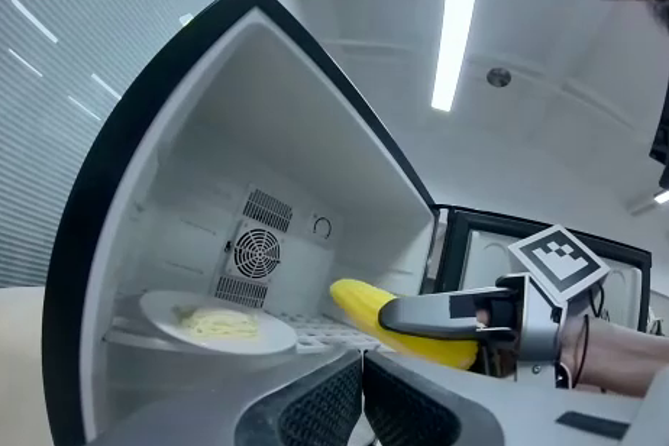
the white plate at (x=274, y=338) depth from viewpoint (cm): 18.8
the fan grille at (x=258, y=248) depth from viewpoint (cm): 32.9
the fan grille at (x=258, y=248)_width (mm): 76
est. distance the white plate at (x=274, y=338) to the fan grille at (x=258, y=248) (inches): 7.0
